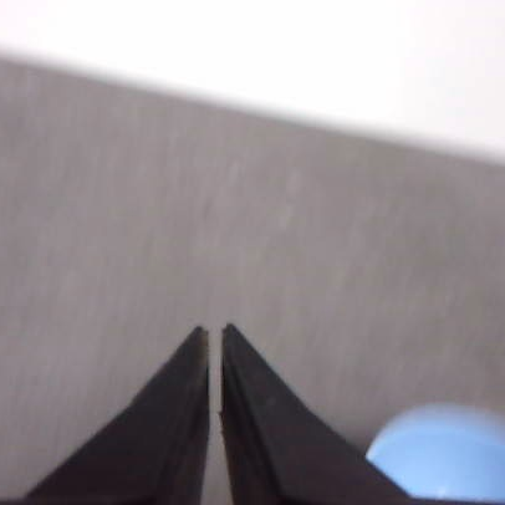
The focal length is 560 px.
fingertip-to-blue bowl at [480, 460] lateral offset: Right 13.8 centimetres.
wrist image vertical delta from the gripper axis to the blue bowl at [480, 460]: Down 15.9 centimetres.
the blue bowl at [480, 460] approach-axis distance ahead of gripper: 12.8 centimetres.
